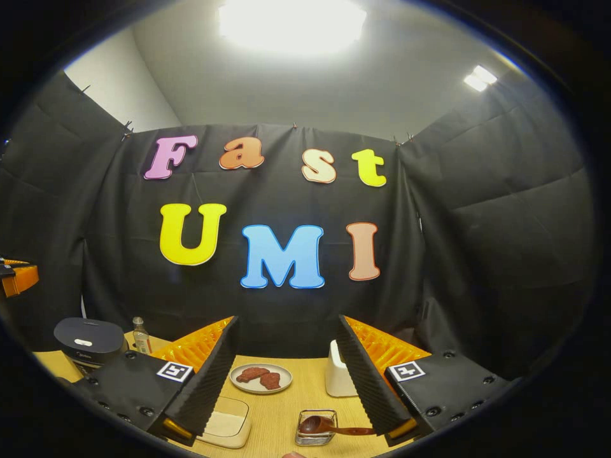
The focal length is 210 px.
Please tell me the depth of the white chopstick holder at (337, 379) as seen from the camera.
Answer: 38.9 centimeters
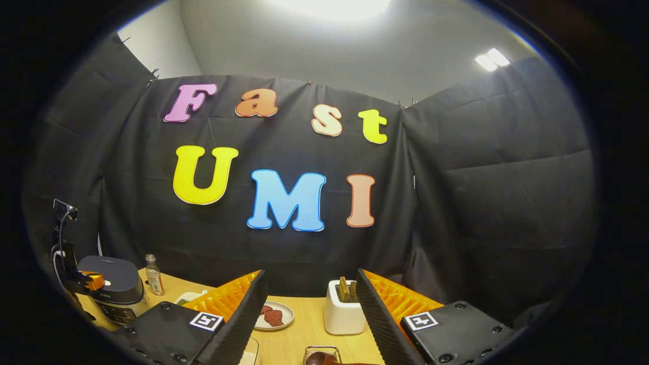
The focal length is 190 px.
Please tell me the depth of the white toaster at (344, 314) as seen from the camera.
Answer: 40.3 centimeters
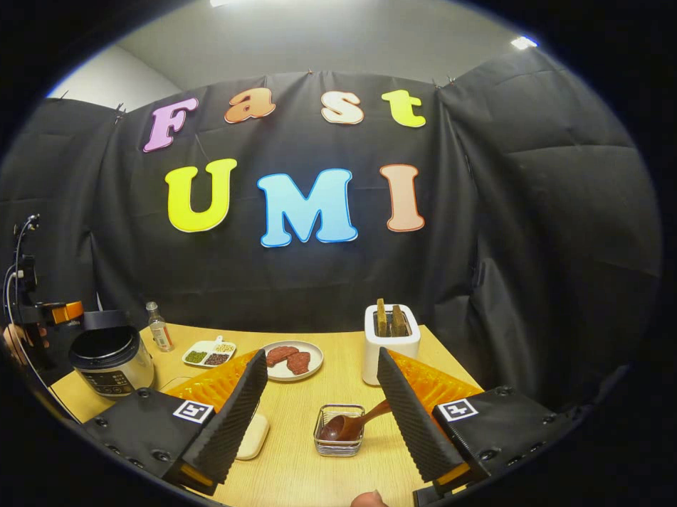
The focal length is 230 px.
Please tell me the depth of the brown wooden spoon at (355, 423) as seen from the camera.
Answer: 24.1 centimeters
